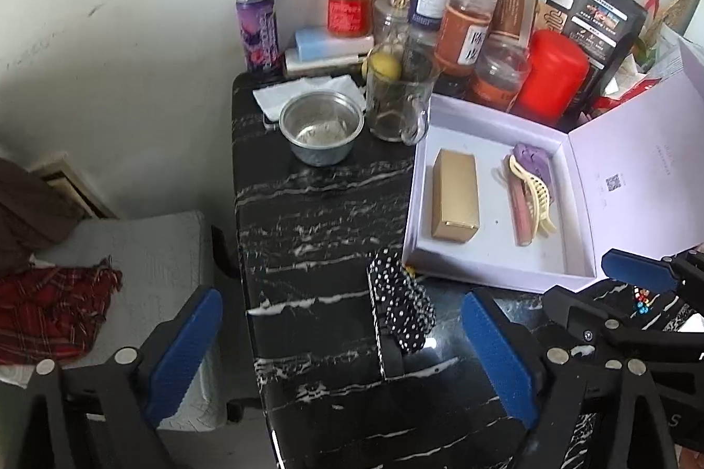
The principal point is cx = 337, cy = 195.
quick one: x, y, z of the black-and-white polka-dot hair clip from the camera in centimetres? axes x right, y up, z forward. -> [5.2, -9.1, 25.2]
